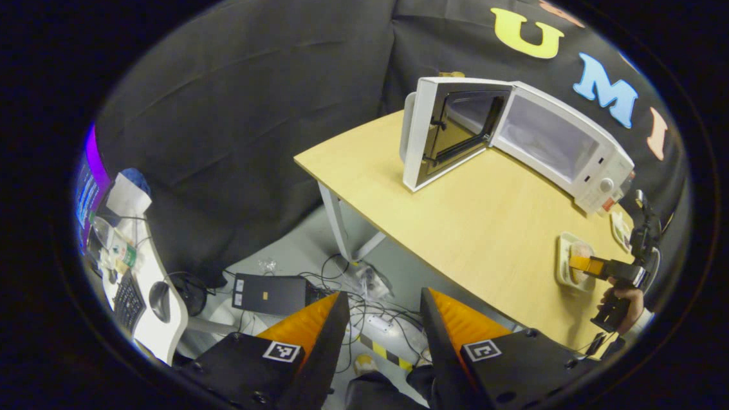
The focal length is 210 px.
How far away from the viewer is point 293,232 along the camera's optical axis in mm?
1290

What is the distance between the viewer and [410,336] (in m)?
0.982

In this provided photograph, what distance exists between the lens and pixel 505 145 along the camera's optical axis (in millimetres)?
518

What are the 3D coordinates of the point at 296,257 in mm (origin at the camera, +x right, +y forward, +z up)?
(-427, 1201, -365)

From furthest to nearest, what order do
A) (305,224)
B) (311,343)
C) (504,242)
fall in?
1. (305,224)
2. (504,242)
3. (311,343)

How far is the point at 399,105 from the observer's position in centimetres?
108.2

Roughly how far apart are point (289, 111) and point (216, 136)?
0.331 meters

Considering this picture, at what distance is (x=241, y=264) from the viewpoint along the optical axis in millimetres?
1189

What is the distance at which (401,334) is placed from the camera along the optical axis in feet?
3.278

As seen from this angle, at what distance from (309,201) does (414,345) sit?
3.887 ft

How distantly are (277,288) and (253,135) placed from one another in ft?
2.375

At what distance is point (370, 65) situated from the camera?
0.807 metres

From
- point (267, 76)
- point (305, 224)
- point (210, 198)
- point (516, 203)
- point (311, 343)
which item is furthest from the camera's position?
point (305, 224)

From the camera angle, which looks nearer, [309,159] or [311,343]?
[311,343]

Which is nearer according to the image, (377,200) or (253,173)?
(377,200)

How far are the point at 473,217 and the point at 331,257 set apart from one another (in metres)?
0.966

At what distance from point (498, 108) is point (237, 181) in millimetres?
1035

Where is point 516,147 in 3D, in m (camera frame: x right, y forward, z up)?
(0.480, 0.500, 0.212)

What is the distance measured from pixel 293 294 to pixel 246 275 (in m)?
0.269

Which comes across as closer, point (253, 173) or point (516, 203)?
point (516, 203)

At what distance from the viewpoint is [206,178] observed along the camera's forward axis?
0.669m

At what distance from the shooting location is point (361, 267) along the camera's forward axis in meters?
1.150

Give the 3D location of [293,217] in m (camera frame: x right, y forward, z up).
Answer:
(-0.434, 1.194, -0.087)
